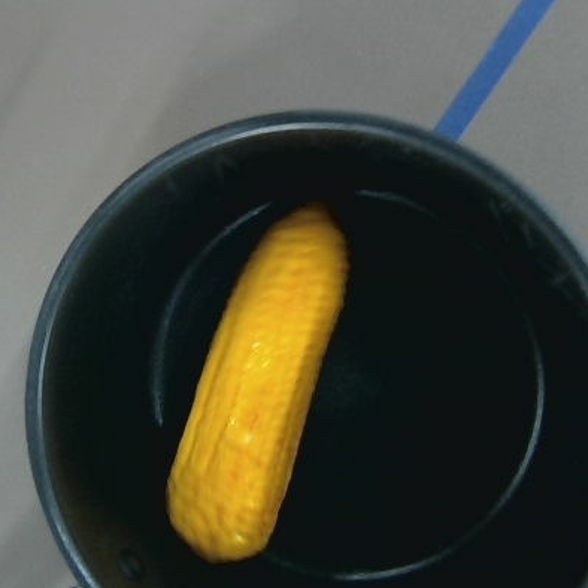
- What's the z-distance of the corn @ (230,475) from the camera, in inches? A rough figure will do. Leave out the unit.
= 10
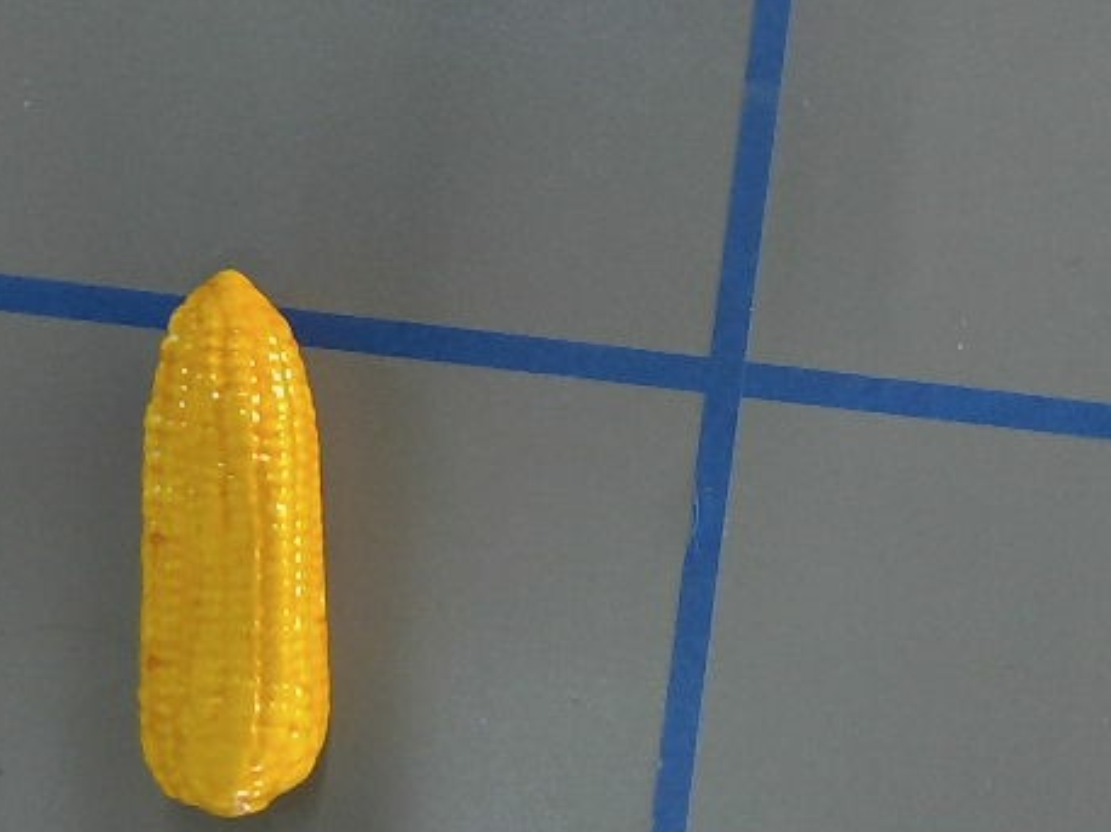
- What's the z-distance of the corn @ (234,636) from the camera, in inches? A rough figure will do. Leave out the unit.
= 11
